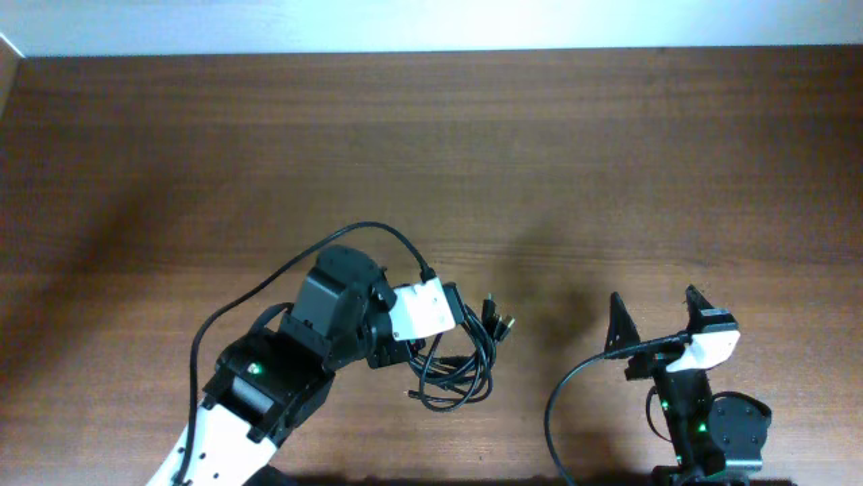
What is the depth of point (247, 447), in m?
0.47
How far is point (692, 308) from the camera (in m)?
0.76
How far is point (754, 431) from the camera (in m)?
0.59
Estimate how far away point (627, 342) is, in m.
0.69
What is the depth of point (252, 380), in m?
0.49
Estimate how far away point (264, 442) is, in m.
0.48
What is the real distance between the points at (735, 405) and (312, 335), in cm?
41.2
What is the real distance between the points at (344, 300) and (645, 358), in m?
0.36
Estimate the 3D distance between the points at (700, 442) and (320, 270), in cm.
41.7
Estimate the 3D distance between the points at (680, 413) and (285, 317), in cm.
44.7
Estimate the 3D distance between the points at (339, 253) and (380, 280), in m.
0.10
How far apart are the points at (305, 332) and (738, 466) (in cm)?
41.9
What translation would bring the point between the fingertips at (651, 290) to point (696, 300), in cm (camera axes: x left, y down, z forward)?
-5.1, 1.1, -0.9
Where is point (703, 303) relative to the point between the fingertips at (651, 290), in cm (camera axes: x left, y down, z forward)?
-5.5, 1.3, -1.8
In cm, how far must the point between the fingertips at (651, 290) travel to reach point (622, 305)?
6.0
